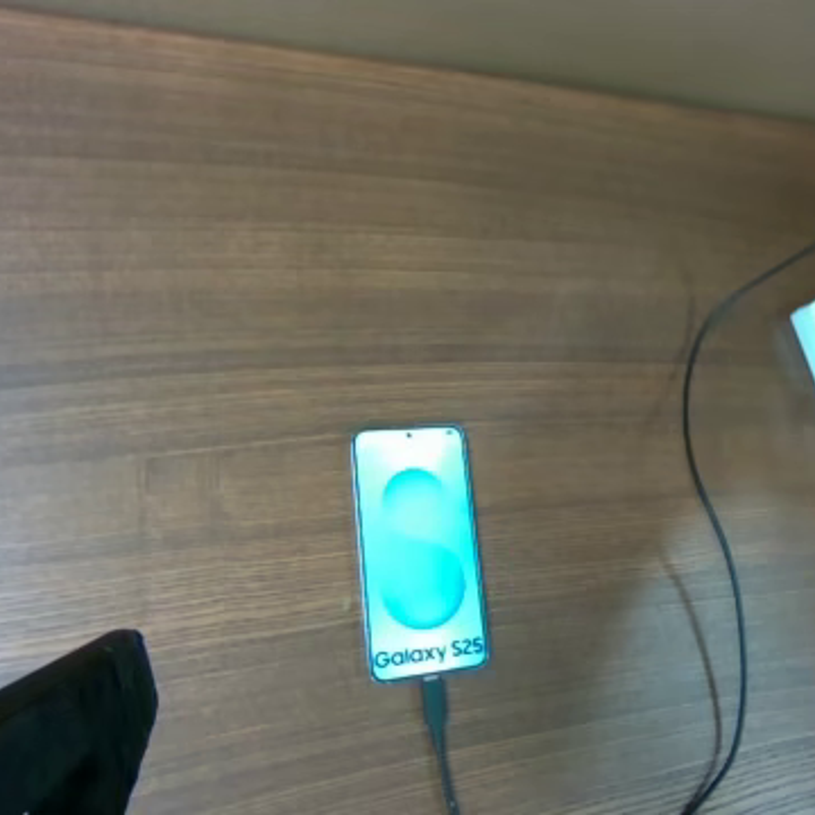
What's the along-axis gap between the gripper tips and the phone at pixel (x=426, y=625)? 257 mm along the approach axis.
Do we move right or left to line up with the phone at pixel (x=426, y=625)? That's left.
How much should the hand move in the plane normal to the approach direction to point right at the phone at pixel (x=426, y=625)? It's 51 mm left and 228 mm down.
